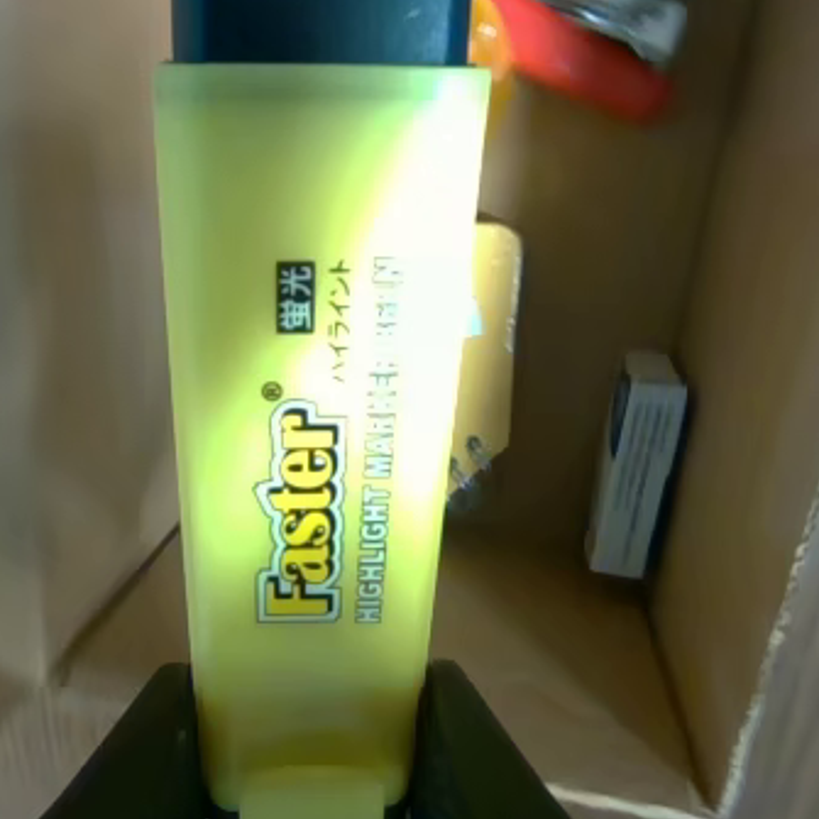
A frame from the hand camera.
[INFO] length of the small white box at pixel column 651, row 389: 5.6 cm
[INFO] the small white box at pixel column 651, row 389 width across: 1.6 cm
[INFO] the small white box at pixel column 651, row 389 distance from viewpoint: 18.5 cm
